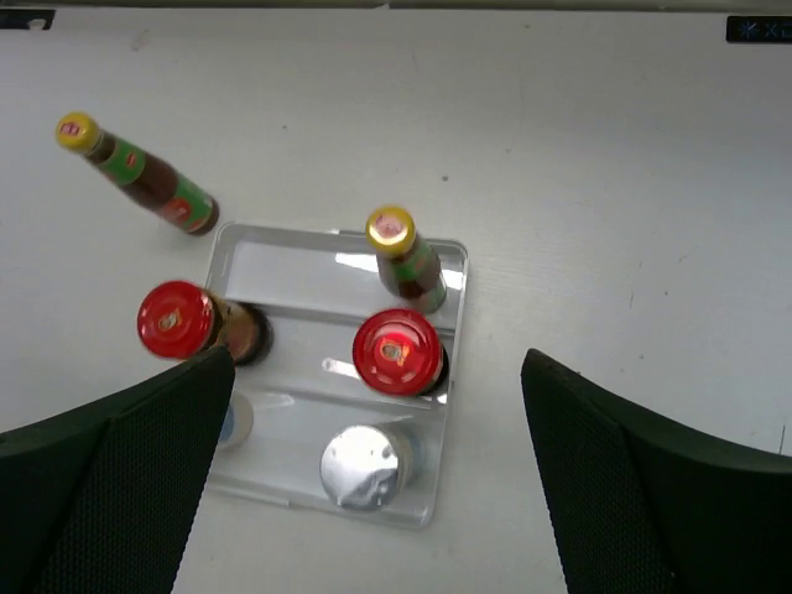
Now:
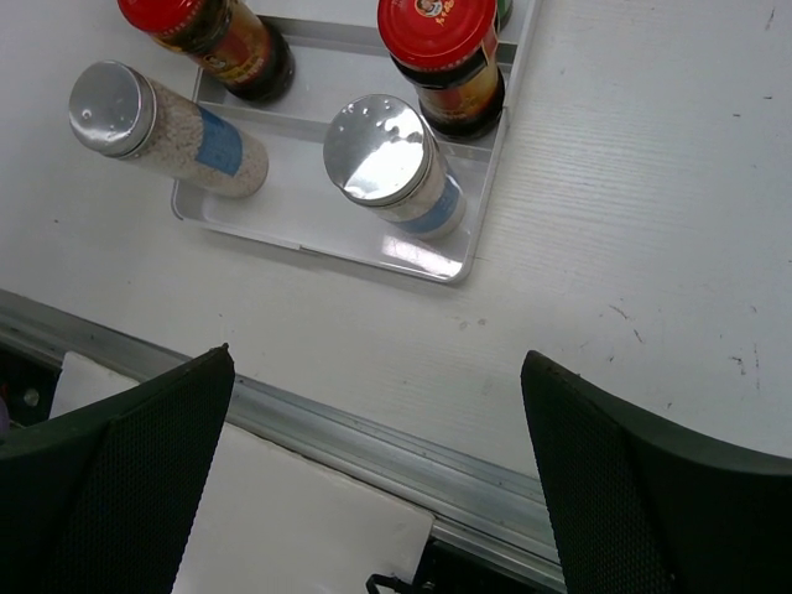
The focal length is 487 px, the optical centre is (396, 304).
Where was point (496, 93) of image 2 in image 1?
[443, 369]
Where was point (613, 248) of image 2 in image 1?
hidden
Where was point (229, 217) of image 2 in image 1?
[219, 465]
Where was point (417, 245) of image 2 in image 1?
hidden
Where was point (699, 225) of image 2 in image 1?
hidden
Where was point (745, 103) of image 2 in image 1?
[627, 360]
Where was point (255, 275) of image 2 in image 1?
[245, 518]
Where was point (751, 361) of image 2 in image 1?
hidden
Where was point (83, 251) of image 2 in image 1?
hidden
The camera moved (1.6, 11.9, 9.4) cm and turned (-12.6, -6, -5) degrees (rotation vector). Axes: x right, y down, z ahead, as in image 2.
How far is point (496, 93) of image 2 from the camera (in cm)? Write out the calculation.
Same point in image 1: (443, 369)
Lens distortion: small
Corrected for the turn = (443, 369) rotated by (12.6, 6, 5) degrees = (494, 268)
Shift in y = 268 - 93 = 175 px
Pixels from centre = 268 - 304 = -36 px
Depth = (focal length × move down - pixels from centre × move ahead) / shift = (487 × 11.9 - (-36) × 9.4) / 175 = (5795.3 - (-338.4)) / 175 = 6133.7 / 175 = 35.0 cm
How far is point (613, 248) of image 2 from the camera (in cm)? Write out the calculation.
Same point in image 1: hidden, so can't triangulate
Depth ≈ 36.5 cm
